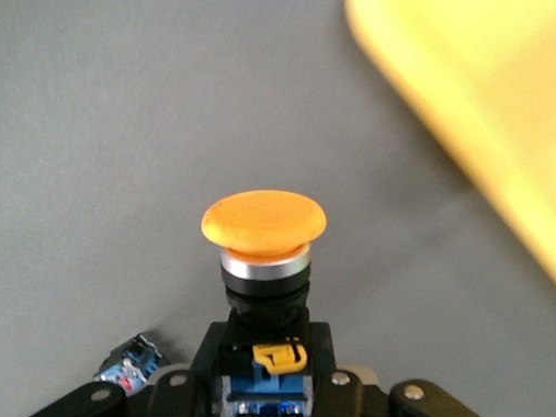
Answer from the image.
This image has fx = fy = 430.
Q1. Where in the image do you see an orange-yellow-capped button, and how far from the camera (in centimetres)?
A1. (263, 218), 13.2 centimetres

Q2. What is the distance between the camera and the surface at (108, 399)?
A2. The depth is 11.0 centimetres.

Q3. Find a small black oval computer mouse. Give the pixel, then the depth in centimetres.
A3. This photo doesn't show any small black oval computer mouse.

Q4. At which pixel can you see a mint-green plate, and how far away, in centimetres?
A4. The camera can't see the mint-green plate from here.

